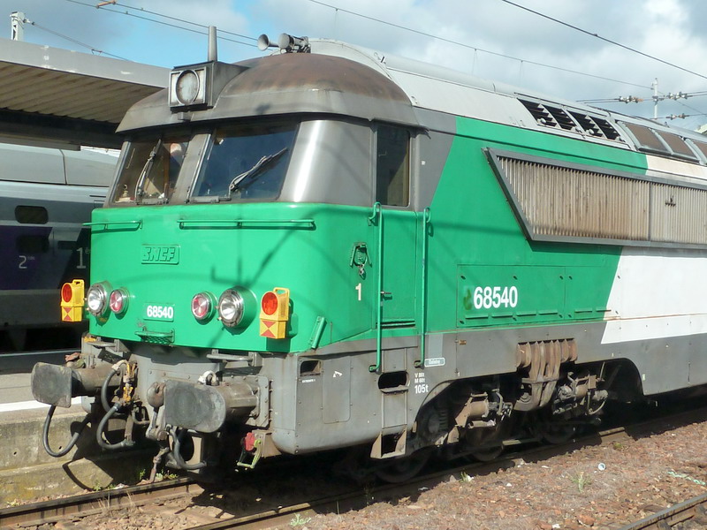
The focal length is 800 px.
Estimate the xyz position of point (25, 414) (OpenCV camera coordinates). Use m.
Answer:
(-3.06, 1.40, 7.48)

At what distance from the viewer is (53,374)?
6.55 m

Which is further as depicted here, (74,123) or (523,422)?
(74,123)

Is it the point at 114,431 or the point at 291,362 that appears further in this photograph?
the point at 114,431

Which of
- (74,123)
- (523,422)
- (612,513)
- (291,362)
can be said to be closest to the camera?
(291,362)

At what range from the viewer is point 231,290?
5.86 meters

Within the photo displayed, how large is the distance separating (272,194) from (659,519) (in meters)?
4.29

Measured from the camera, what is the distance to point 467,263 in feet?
22.8

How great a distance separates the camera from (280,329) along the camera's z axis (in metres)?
5.55

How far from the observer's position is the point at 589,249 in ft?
27.1

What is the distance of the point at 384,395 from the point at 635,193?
14.3 ft

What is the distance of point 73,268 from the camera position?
1379 cm

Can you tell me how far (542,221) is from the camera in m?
7.68

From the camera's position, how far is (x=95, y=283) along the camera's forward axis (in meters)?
7.00

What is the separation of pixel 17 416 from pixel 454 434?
13.2 ft

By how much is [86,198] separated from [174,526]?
28.9ft

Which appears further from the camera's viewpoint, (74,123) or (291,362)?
(74,123)

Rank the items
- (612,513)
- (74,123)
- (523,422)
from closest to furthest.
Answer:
(612,513) < (523,422) < (74,123)

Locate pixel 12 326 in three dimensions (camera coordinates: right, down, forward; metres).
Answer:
(-5.52, 1.00, 12.98)

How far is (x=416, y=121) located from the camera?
21.2 feet

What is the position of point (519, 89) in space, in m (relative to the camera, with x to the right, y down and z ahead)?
(1.72, -1.83, 8.34)

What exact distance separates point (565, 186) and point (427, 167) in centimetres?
204

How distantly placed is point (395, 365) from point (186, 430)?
167cm
